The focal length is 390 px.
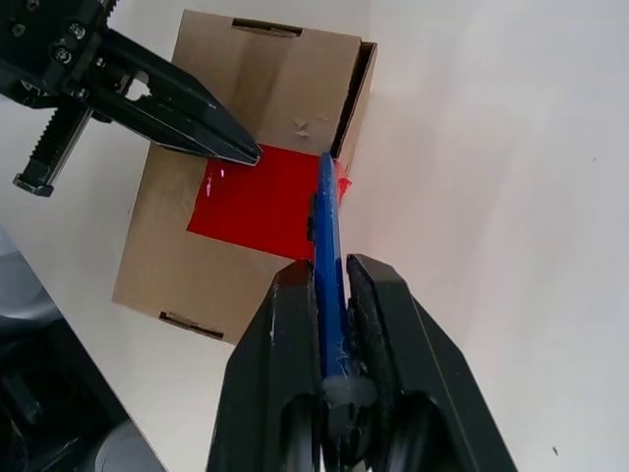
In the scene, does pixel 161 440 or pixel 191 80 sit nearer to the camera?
pixel 191 80

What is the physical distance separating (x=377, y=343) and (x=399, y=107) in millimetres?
201

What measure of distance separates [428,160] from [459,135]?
0.91 inches

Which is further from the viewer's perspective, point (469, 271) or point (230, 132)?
point (469, 271)

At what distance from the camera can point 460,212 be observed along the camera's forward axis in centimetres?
22.8

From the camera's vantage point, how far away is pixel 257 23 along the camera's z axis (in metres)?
0.179

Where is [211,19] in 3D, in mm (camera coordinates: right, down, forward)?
(-45, -101, 184)

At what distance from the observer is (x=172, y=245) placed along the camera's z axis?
0.177 metres

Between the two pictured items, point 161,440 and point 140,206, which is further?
point 161,440

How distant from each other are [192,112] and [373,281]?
0.117 meters

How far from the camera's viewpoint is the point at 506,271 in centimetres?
22.3

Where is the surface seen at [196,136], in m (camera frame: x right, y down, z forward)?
(-0.044, -0.039, 0.157)

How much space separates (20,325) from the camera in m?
0.374

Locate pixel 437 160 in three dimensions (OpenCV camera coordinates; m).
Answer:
(0.078, -0.043, 0.232)

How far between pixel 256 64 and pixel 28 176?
0.107m

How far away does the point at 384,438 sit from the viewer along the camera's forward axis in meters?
0.061

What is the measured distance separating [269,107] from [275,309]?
0.127 m

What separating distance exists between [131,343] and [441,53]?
26.7 cm

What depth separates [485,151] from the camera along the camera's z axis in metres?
0.227

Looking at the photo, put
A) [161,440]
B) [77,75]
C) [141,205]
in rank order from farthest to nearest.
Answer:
[161,440] → [141,205] → [77,75]

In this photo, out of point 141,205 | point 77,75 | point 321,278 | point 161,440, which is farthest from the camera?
point 161,440

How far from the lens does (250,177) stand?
174 mm

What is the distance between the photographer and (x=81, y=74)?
5.49 inches
